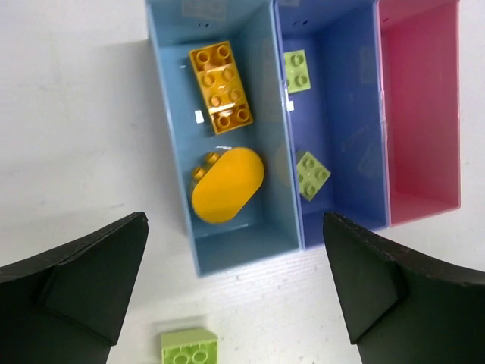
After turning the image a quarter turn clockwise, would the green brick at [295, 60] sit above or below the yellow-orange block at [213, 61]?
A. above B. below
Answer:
B
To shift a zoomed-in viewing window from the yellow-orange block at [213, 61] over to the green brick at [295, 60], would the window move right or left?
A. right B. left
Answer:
A
